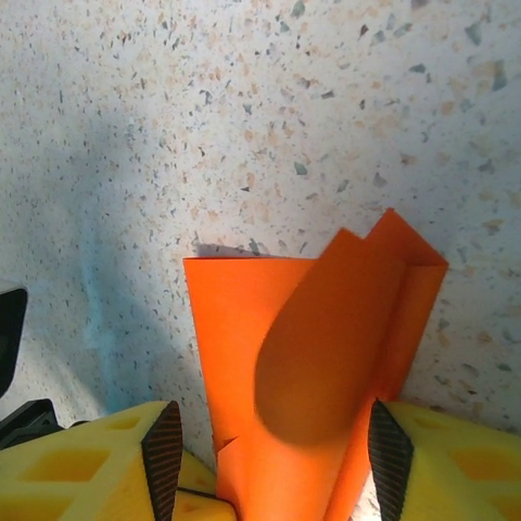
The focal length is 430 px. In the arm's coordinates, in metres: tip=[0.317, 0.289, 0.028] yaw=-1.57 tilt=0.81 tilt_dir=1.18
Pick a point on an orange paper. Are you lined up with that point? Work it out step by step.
Orange paper: at (304, 341)
Going straight down, the gripper lands at: (311, 401)
Gap right in the image: about -0.003 m
Gap up in the image: about 0.014 m
Image right, in the arm's axes = (cos(yaw), sin(yaw)) = (cos(-1.57), sin(-1.57)) = (0.001, -1.000)
Image up, in the arm's axes = (-sin(yaw), cos(yaw)) = (1.000, 0.001)
Move = gap right * image right + gap up * image up = -0.003 * (0.001, -1.000) + 0.014 * (1.000, 0.001) = (0.014, 0.003) m
New position = tip + move = (0.317, 0.289) + (0.014, 0.003) = (0.331, 0.292) m
Length of the move = sqrt(0.014^2 + 0.003^2) = 0.014 m
Lined up (within 0.02 m)? 0.014 < 0.02, so yes
